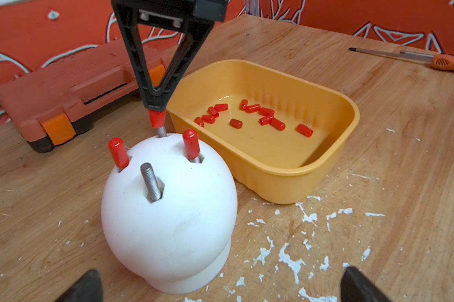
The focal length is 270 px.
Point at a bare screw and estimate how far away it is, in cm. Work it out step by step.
Location: (147, 170)
Endpoints: (145, 162), (156, 200)
Span in the image = √((156 − 145)² + (200 − 162)²) = 40 px
Real span ≈ 2.6 cm
Depth = focal length × real span / span in the image = 270 × 2.6 / 40 = 17.6 cm
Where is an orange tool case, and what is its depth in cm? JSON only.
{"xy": [49, 102], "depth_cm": 41.1}
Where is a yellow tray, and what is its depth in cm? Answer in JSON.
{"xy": [238, 80], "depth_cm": 45.3}
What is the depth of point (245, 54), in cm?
61.6
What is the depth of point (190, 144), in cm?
19.7
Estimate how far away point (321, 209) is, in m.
0.293
